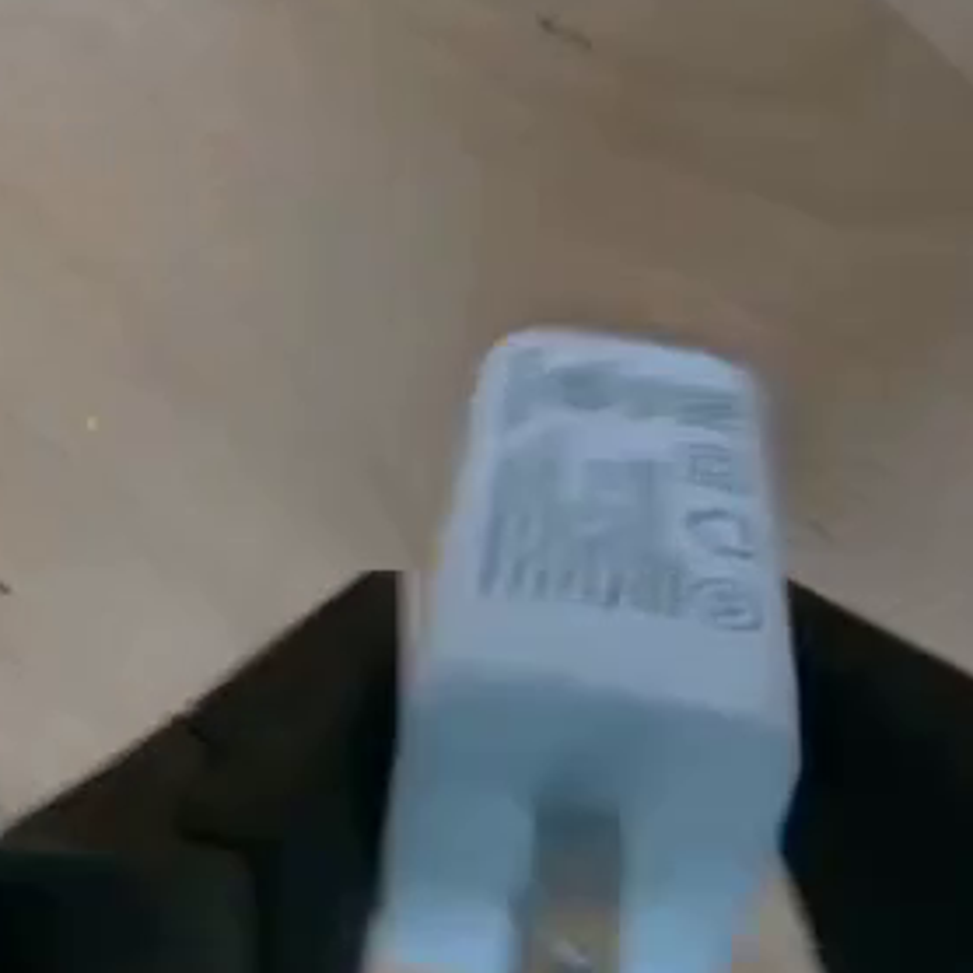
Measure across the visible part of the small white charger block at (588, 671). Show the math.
Real size ≈ 2.7 cm
Endpoints: (407, 651), (796, 695)
Size in pixels = sqrt((796 - 407)^2 + (695 - 651)^2) = 391 px
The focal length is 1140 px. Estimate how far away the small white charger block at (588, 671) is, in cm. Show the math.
Depth = focal length * real size / size in pixels = 1140 * 2.7 / 391 = 7.9 cm
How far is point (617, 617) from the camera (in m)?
0.08
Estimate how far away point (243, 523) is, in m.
0.14
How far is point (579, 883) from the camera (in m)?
0.08
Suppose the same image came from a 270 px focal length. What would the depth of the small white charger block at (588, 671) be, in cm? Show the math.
Depth = focal length * real size / size in pixels = 270 * 2.7 / 391 = 1.9 cm
